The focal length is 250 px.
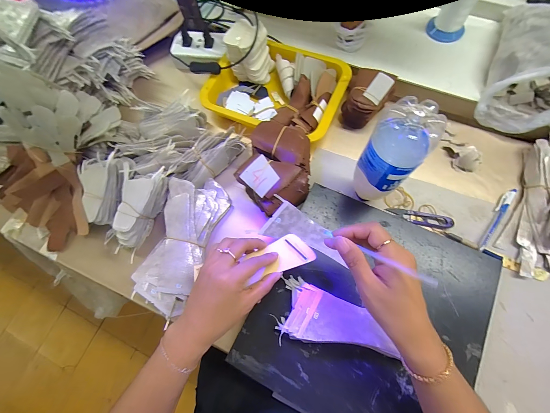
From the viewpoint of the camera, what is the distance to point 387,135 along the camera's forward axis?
260 mm

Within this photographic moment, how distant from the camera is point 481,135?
451mm

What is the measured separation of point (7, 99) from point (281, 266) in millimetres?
451

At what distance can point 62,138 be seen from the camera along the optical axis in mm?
395

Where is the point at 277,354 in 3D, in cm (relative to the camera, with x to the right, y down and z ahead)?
(0.4, 20.7, 34.7)

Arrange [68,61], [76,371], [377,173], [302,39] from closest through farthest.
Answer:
[377,173] → [68,61] → [302,39] → [76,371]

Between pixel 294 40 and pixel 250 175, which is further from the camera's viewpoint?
pixel 294 40

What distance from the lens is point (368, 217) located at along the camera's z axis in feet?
1.309

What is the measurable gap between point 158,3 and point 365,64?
473mm

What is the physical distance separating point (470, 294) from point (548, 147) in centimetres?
28.4

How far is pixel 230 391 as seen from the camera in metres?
0.411

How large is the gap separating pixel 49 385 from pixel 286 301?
1.341m

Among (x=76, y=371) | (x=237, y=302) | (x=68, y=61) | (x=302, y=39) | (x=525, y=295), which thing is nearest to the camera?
(x=237, y=302)

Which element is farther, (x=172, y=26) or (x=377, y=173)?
(x=172, y=26)

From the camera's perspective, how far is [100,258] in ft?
1.443

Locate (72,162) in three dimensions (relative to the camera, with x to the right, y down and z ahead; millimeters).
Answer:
(-336, -73, 410)

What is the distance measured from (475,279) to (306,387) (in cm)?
28.4

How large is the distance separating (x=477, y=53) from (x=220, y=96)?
1.647ft

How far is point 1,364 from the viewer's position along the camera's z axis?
108.2cm

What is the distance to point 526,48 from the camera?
39.1cm

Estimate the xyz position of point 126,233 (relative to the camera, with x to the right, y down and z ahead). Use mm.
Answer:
(-242, 45, 402)

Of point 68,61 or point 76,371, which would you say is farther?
point 76,371

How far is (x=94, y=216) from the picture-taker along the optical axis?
0.404 metres
